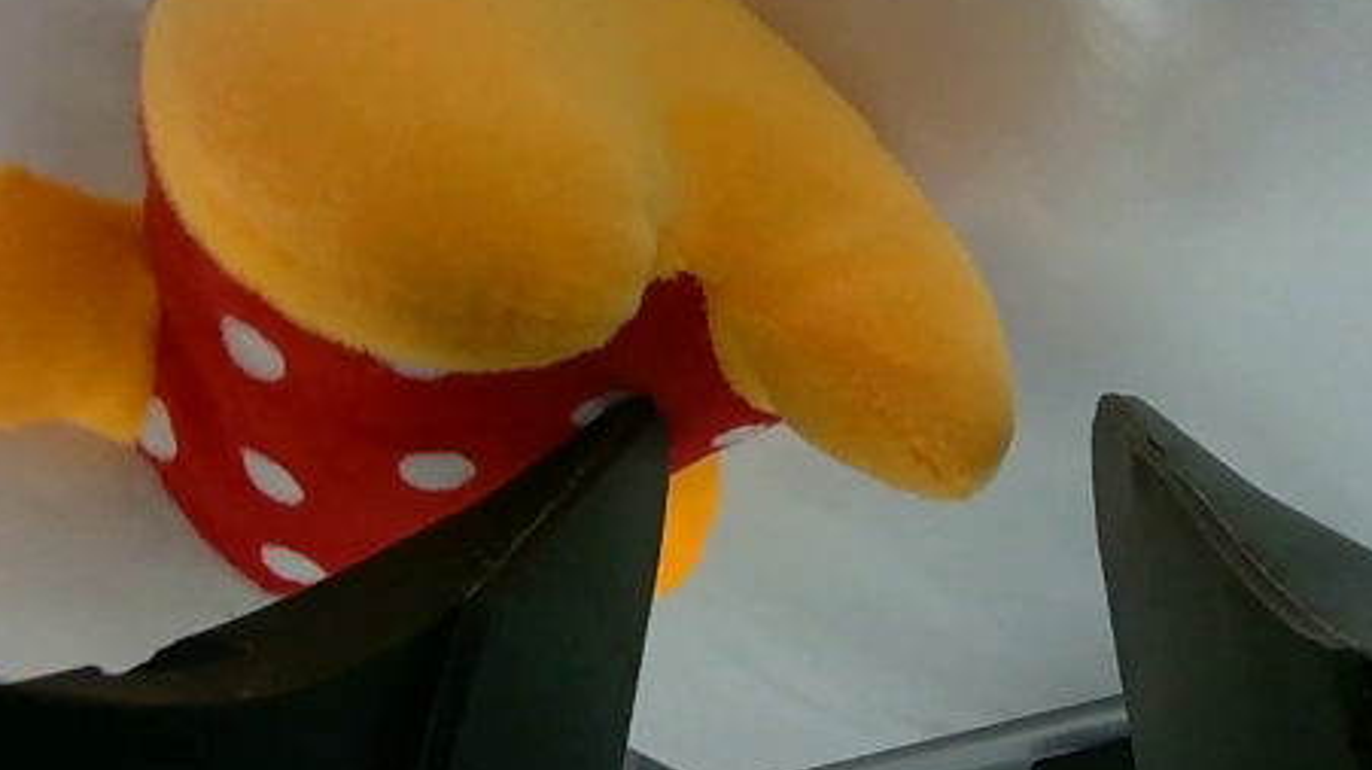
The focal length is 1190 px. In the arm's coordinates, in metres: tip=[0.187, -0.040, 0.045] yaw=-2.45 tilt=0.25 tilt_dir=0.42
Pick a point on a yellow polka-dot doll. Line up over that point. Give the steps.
Yellow polka-dot doll: at (488, 208)
Where the gripper would land: (934, 238)
Error right in the picture ≈ -0.024 m
Error up in the picture ≈ 0.057 m
Picture right, in the arm's axes = (cos(yaw), sin(yaw)) = (cos(-2.45), sin(-2.45)) = (-0.770, -0.638)
Picture up, in the arm's axes = (-sin(yaw), cos(yaw)) = (0.638, -0.770)
Move = error right × picture right + error up × picture up = -0.024 × (-0.770, -0.638) + 0.057 × (0.638, -0.770) = (0.055, -0.029) m
Goal = tip + move = (0.187, -0.040) + (0.055, -0.029) = (0.242, -0.069) m
Length of the move = √(0.055² + (-0.029)²) = 0.062 m
Lined up to begin with (within 0.02 m)? 0.062 ≥ 0.02, so no
